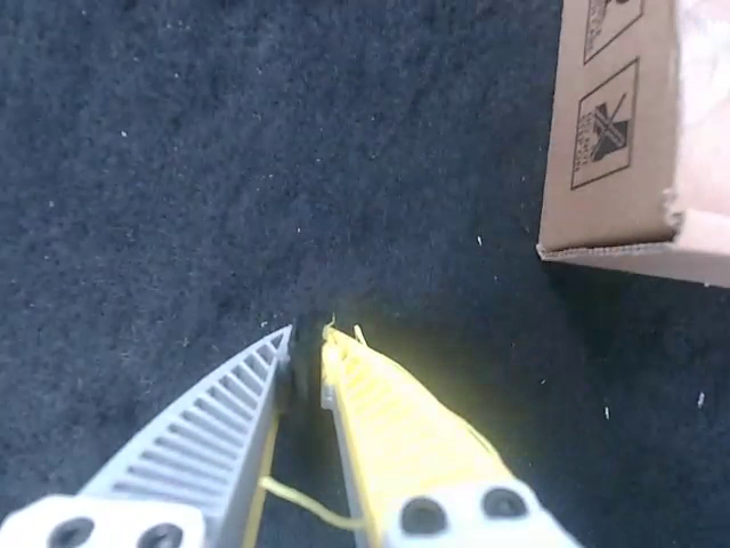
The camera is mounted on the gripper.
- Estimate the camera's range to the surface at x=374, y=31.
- Around 14.3 centimeters.
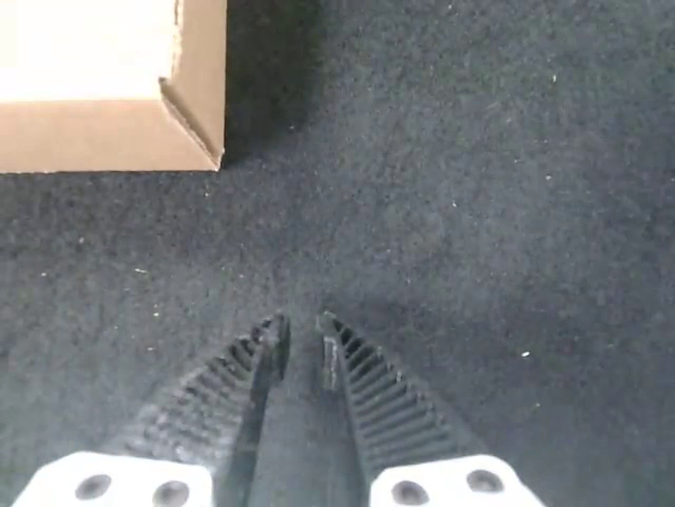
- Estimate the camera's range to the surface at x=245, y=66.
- Around 15.0 centimeters.
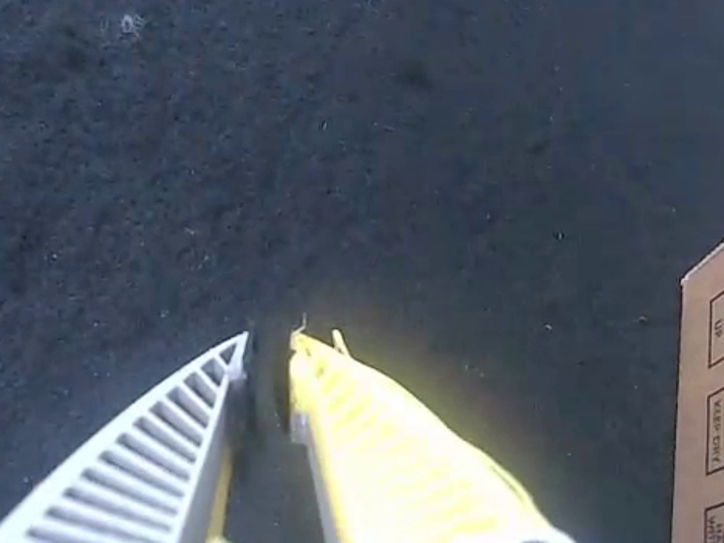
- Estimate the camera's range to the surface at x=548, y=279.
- Around 22.9 centimeters.
